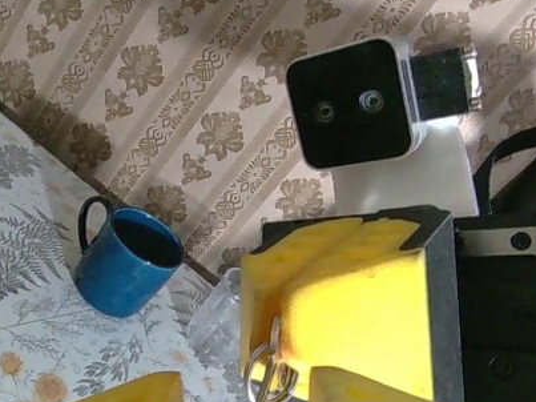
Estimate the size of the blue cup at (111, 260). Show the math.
Real size ≈ 11.0 cm
Opposite edges: (84, 297), (147, 213)
Size in the image = √((147 - 84)² + (297 - 213)²) = 105 px
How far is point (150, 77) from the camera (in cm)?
70.5
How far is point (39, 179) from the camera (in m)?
0.64
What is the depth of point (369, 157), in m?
0.19
